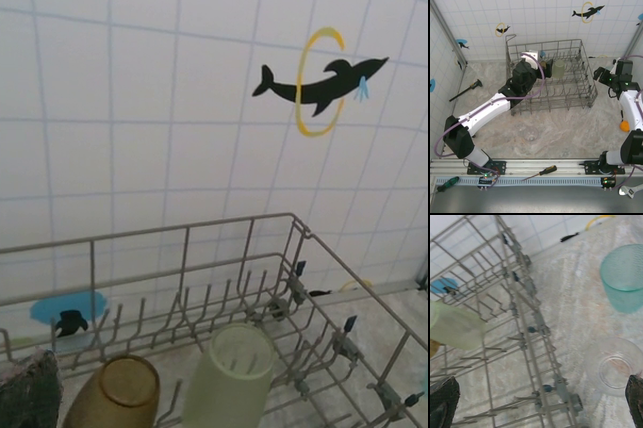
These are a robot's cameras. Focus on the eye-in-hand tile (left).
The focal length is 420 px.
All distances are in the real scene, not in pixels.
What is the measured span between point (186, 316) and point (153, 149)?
25.1 centimetres

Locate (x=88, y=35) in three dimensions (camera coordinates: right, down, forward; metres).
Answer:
(-0.113, -0.162, 0.396)

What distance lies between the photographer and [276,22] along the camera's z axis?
441 millimetres

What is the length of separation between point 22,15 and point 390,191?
20.57 inches

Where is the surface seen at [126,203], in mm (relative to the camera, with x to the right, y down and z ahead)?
(-100, -13, 496)

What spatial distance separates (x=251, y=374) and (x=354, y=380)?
261mm

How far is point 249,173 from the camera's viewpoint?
0.530 meters

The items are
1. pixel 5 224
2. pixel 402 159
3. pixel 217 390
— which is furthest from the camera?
pixel 402 159

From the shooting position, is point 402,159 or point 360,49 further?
point 402,159

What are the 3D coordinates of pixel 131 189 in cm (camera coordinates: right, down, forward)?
(-9.3, -2.7, 49.0)

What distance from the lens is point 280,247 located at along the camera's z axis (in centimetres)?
61.5

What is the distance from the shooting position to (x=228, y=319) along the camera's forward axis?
60.6cm

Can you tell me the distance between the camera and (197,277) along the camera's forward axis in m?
0.592

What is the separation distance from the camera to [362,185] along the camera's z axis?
60.4 cm

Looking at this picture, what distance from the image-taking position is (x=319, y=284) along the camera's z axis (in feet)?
2.273

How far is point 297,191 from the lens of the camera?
571mm

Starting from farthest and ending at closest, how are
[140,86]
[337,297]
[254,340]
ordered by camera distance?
[337,297], [140,86], [254,340]

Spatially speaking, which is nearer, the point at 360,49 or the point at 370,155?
the point at 360,49

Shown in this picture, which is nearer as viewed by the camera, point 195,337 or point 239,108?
point 239,108

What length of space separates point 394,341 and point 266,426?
261 mm

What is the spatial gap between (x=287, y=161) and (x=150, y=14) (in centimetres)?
23.8

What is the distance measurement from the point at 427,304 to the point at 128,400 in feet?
1.870

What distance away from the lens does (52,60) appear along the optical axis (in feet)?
1.303
